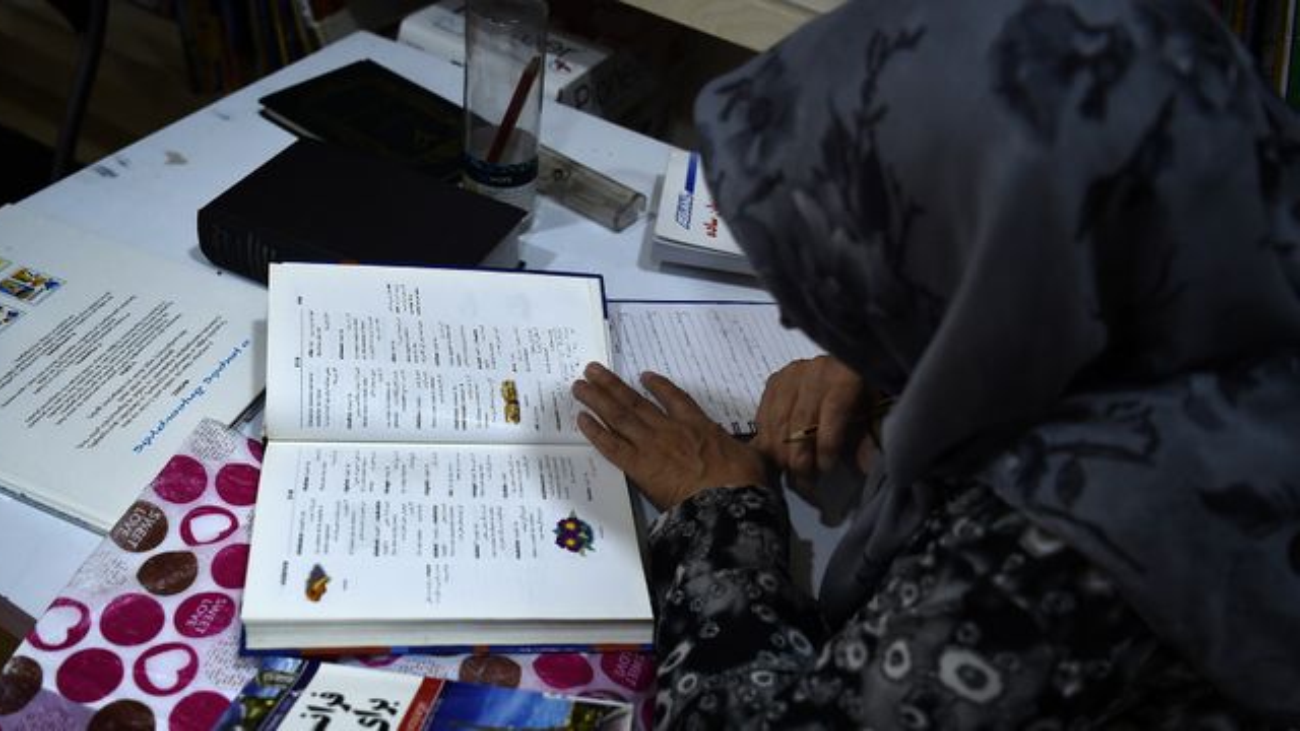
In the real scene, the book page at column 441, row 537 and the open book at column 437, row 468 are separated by 6.3 cm, point to point.
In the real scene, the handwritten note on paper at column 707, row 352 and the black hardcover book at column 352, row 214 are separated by 29.5 cm, point to point.
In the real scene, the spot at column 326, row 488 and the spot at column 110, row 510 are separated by 13.5 cm, point to point.
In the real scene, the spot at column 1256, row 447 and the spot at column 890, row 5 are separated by 28.5 cm, point to point.
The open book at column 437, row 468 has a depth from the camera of 95.4 cm.
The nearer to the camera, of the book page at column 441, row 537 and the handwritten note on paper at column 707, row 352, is the book page.
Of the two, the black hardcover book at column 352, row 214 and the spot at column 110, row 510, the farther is the black hardcover book at column 352, row 214.
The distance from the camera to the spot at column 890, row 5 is 74.3 cm.
